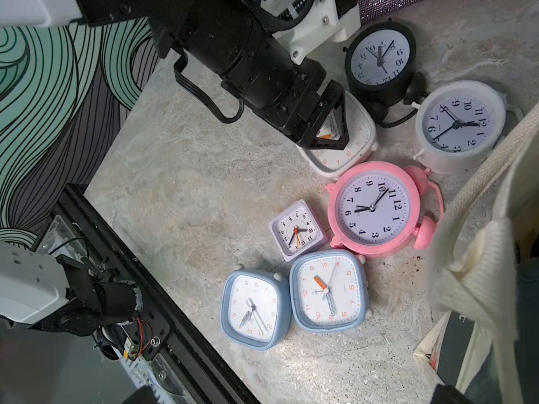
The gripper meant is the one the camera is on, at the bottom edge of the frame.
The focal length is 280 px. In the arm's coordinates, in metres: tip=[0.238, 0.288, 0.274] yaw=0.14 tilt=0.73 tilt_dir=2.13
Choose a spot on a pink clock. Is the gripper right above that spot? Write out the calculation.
Pink clock: pixel (374, 200)
Going straight down, the gripper lands at: (365, 329)
Error right in the picture ≈ 0.019 m
Error up in the picture ≈ 0.146 m
Picture right, in the arm's axes = (cos(yaw), sin(yaw)) = (cos(0.14), sin(0.14)) = (0.990, 0.140)
Picture up, in the arm's axes = (-sin(yaw), cos(yaw)) = (-0.140, 0.990)
Move = error right · picture right + error up · picture up = 0.019 · (0.990, 0.140) + 0.146 · (-0.140, 0.990) = (-0.002, 0.147) m
Target = tip + move = (0.238, 0.288) + (-0.002, 0.147) = (0.236, 0.435) m
Distance to move = √((-0.002)² + 0.147²) = 0.147 m
Lined up (within 0.02 m)? 0.147 ≥ 0.02, so no
